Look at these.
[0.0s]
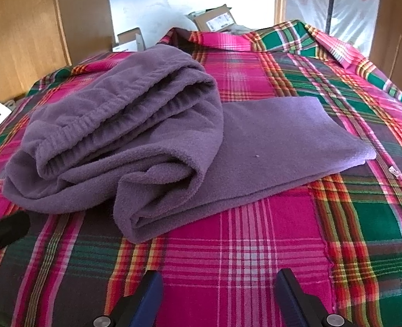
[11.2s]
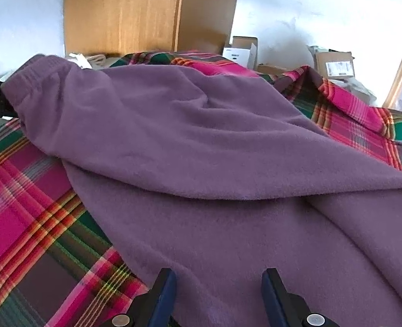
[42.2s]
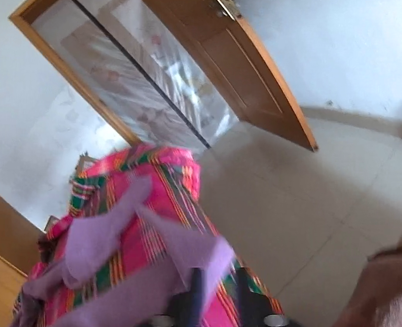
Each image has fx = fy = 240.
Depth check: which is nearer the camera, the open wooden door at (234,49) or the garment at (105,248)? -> The garment
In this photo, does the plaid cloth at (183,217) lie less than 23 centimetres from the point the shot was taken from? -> No
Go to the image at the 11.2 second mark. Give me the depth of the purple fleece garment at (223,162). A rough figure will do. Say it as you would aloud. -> Seventeen centimetres
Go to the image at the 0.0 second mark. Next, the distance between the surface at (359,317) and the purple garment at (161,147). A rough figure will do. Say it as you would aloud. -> Fourteen centimetres
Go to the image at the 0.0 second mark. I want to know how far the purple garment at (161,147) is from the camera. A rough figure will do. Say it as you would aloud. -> Twelve centimetres
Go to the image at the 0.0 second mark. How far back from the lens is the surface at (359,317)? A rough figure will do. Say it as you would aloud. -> Nine centimetres
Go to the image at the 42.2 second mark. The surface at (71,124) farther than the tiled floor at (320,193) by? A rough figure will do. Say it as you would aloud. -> Forty-five centimetres
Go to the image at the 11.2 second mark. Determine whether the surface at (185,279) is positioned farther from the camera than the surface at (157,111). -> No
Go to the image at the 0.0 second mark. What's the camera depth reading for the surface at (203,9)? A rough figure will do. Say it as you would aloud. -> One hundred twenty centimetres
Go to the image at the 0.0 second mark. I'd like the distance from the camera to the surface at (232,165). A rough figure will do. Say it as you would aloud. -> Seventeen centimetres
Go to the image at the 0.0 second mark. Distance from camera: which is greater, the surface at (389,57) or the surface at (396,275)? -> The surface at (389,57)
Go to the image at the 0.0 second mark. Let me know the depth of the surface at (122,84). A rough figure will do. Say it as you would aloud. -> Eighteen centimetres
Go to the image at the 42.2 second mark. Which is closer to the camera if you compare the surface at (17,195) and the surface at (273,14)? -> The surface at (273,14)
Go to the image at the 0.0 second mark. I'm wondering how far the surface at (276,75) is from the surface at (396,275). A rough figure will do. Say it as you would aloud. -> Thirty-two centimetres
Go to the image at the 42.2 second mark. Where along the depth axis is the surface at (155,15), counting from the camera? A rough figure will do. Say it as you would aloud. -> One hundred seventy-three centimetres
